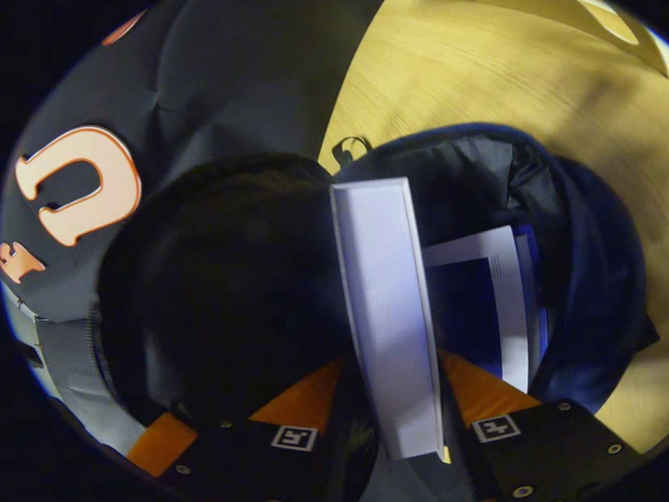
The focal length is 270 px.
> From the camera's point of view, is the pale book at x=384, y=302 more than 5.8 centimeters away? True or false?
true
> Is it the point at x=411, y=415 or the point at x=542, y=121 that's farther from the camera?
The point at x=542, y=121 is the farther one.
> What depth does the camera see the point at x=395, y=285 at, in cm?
Somewhere near 9.4 centimeters.
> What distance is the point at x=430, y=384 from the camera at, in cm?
About 9.1 centimeters from the camera.
